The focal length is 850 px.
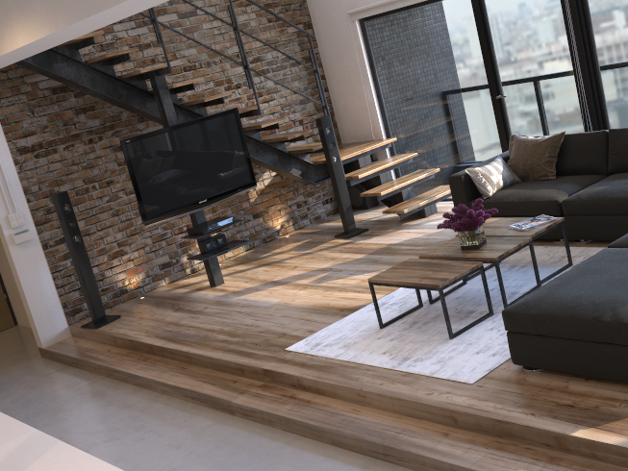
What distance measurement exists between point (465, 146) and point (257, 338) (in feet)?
11.5

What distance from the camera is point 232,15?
7747 millimetres

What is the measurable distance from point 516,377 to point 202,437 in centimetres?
195

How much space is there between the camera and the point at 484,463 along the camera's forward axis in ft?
12.5

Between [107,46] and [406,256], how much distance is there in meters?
3.44

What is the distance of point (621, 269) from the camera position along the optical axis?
14.4 feet

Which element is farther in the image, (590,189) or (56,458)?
(590,189)

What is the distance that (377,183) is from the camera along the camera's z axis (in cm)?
891

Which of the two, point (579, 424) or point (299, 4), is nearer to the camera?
point (579, 424)

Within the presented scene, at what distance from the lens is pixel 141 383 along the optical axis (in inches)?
247

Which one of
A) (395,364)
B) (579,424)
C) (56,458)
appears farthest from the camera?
(395,364)

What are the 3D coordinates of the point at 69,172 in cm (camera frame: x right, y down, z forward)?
(-221, -57, 783)

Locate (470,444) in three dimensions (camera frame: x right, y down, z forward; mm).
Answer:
(741, 989, 4002)

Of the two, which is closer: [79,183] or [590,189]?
[590,189]

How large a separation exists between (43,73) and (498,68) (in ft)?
13.3

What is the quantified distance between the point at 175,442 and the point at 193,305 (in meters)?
2.34

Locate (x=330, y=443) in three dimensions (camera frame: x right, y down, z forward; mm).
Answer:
(89, 1124, 4606)

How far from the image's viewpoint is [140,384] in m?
6.31

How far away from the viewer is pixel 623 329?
12.5 ft

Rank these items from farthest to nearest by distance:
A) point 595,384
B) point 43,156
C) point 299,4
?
point 299,4 > point 43,156 > point 595,384

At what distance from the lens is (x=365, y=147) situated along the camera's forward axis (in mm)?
8959

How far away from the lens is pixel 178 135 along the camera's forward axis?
292 inches

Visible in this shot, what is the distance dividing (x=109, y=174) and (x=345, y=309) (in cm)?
305
